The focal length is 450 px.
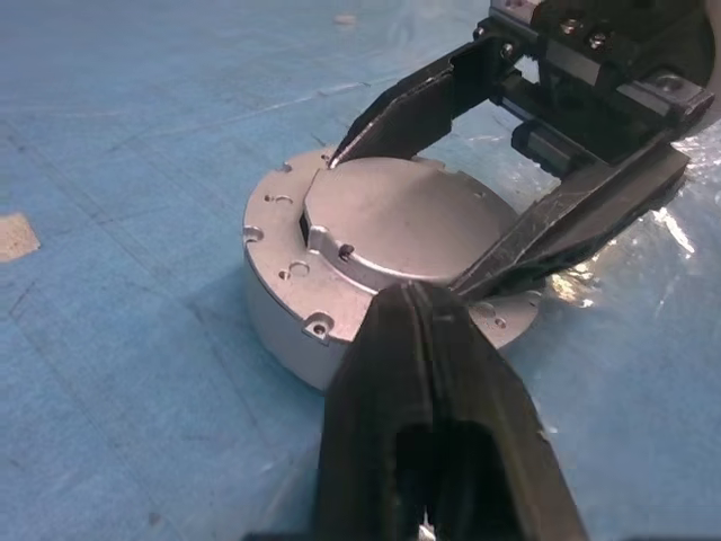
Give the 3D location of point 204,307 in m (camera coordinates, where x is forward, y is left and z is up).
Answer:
(0.149, 0.054, -0.012)

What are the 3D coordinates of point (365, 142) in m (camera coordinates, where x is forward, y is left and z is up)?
(0.143, 0.000, 0.041)

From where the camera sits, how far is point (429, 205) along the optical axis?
134mm

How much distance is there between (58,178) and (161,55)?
146mm

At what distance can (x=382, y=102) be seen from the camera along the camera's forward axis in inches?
5.66

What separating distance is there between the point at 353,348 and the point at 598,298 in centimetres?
15.0

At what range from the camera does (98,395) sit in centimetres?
12.3

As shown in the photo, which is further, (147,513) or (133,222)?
(133,222)

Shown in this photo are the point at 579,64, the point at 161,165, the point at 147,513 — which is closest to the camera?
the point at 147,513

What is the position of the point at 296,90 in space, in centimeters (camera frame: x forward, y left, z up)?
(28.4, 4.3, 11.6)

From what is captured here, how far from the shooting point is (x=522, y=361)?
0.157m

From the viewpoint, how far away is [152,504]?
4.19 inches

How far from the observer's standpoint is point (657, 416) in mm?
150

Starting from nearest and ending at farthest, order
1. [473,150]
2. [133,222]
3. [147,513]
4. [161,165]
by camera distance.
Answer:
[147,513] < [133,222] < [161,165] < [473,150]

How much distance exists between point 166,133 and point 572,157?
0.619ft

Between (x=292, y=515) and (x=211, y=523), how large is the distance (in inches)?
0.76

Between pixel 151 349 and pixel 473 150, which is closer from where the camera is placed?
pixel 151 349

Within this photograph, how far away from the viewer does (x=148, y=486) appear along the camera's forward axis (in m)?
0.109

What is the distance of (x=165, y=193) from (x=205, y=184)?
1.8cm

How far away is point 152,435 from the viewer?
4.63 inches

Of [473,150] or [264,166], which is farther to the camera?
[473,150]

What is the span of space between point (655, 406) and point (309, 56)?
308 mm

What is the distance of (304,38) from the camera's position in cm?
35.8
